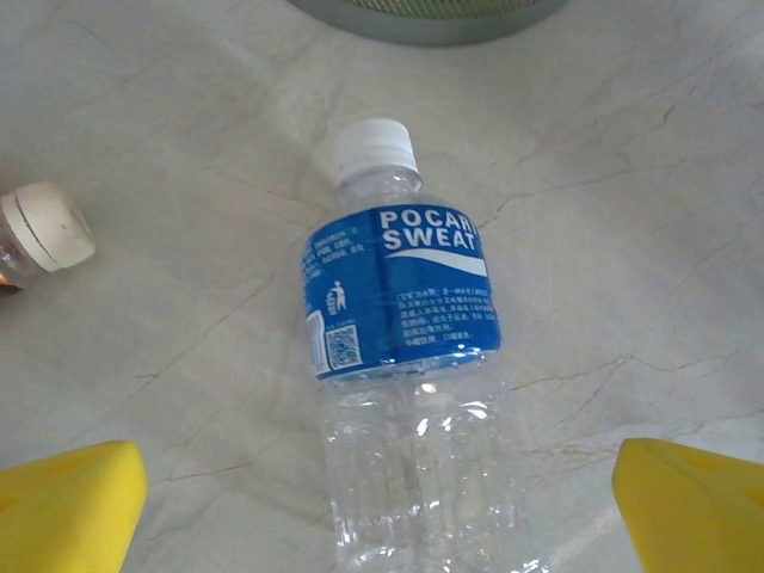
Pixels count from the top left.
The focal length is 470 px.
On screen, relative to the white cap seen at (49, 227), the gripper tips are lower.
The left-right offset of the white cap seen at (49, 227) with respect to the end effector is 11.7 centimetres left.
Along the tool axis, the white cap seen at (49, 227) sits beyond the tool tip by 9.1 centimetres.
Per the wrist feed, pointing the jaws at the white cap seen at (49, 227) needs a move up.
